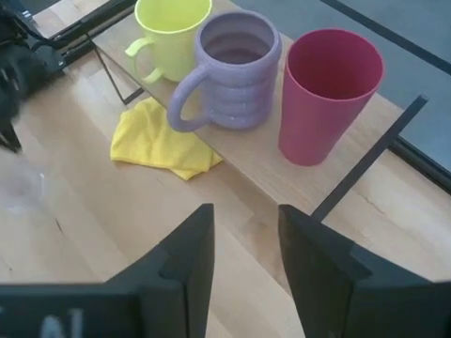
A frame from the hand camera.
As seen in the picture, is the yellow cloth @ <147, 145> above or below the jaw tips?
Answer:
above
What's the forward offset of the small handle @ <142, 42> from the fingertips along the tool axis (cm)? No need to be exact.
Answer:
about 27 cm
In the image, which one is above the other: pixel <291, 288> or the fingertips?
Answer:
the fingertips
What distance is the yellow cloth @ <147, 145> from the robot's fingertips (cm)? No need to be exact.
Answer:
about 44 cm
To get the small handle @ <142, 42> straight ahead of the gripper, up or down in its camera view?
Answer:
up
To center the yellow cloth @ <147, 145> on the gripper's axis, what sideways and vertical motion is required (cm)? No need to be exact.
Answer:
14 cm left and 9 cm down
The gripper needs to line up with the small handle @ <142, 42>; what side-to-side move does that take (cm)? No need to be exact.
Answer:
10 cm left
